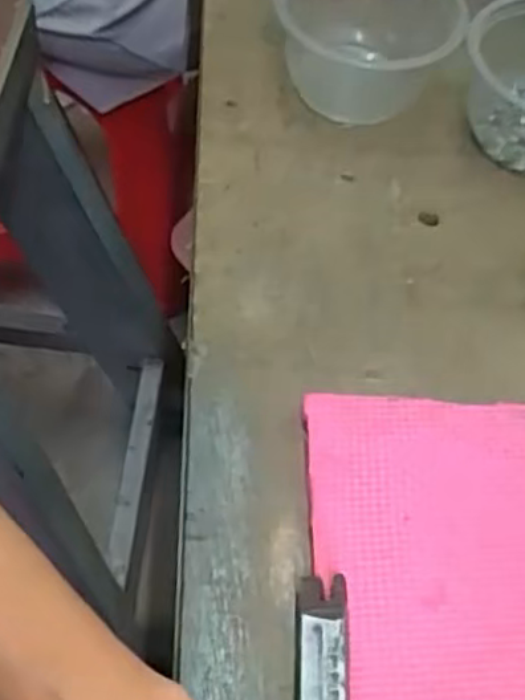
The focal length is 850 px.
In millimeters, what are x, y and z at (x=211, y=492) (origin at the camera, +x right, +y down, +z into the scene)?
(-25, 69, 400)

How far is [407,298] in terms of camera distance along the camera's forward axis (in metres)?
0.482

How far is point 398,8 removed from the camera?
62.6cm

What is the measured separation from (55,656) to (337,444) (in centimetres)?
17.0

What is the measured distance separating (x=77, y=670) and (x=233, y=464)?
14.2 cm

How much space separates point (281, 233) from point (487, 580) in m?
0.223

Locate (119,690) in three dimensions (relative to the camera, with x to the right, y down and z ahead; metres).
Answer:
(-0.051, 0.121, 0.292)

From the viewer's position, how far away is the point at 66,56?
93.5 centimetres

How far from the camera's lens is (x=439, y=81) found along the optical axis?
0.574 meters

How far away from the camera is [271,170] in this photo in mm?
520

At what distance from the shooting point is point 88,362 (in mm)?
1207

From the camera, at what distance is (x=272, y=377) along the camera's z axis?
440 millimetres

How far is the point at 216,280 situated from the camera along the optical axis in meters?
0.468

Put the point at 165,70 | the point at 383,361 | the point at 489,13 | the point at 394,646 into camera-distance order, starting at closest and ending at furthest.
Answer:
the point at 394,646 < the point at 383,361 < the point at 489,13 < the point at 165,70

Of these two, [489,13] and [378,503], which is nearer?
[378,503]

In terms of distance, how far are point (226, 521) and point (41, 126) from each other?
0.453m

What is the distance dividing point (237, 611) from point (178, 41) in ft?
2.212

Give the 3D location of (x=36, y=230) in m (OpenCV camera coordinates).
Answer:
(-0.228, -0.119, 0.854)

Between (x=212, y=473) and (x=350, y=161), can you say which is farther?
(x=350, y=161)

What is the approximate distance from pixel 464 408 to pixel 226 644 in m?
0.167

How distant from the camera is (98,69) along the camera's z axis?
37.48 inches

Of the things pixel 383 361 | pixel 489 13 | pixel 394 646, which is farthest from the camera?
pixel 489 13

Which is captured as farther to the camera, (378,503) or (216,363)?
(216,363)
